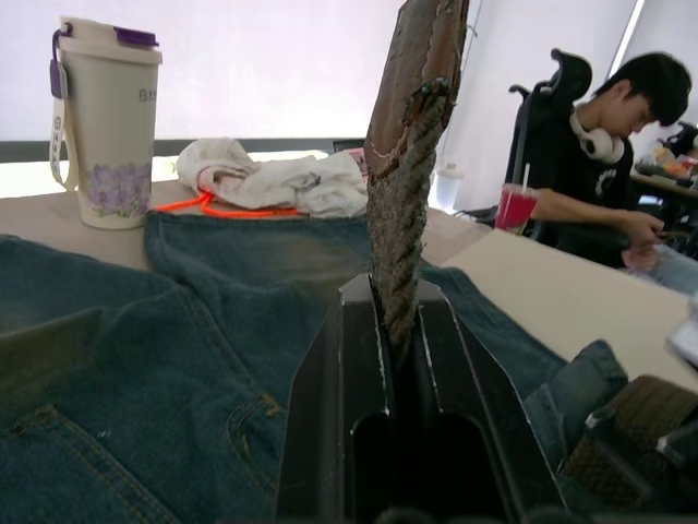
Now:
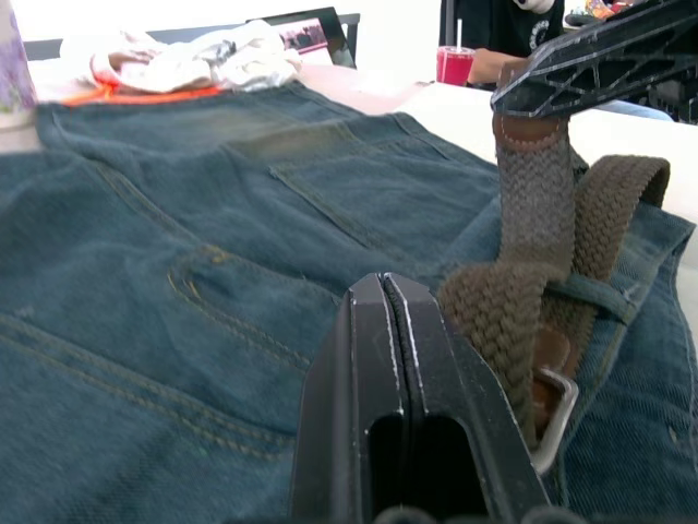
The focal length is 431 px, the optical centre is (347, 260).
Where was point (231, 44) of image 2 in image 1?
[317, 177]
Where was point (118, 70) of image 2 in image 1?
[218, 182]
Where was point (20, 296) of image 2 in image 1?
[103, 417]
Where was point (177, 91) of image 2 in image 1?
[262, 209]
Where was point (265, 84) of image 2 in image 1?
[339, 214]
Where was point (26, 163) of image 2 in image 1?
[132, 279]
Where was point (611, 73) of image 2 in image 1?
moved
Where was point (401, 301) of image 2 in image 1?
on the gripper
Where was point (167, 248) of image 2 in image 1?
[229, 391]
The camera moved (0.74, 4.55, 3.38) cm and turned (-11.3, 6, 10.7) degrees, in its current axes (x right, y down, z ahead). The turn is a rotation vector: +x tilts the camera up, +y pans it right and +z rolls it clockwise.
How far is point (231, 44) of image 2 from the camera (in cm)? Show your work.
Match in image 1: (317, 177)
Lens distortion: small
Without the rotation = (317, 177) rotated by (11.3, -6, -10.7) degrees = (244, 95)
Shift in y = 95 - 44 = 51 px
Pixels from centre = 95 - 260 = -165 px
Depth = (focal length × move down - pixels from centre × move ahead) / shift = (431 × 4.55 - (-165) × 3.38) / 51 = (1961.05 - (-557.7)) / 51 = 2518.75 / 51 = 49.4 cm
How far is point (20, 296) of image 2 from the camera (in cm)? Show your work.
Match in image 1: (103, 417)
Lens distortion: small
Without the rotation = (103, 417) rotated by (11.3, -6, -10.7) degrees = (84, 379)
Shift in y = 379 - 296 = 83 px
Pixels from centre = 379 - 260 = 119 px
Depth = (focal length × move down - pixels from centre × move ahead) / shift = (431 × 4.55 - 119 × 3.38) / 83 = (1961.05 - 402.22) / 83 = 1558.83 / 83 = 18.8 cm
